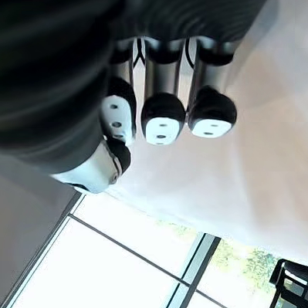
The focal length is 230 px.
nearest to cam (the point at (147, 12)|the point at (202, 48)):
point at (147, 12)
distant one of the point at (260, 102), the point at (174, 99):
point at (260, 102)
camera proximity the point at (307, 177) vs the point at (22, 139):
point at (22, 139)
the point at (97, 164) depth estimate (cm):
9.3
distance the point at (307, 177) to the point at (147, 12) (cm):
18.7
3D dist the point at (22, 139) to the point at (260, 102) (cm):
15.2
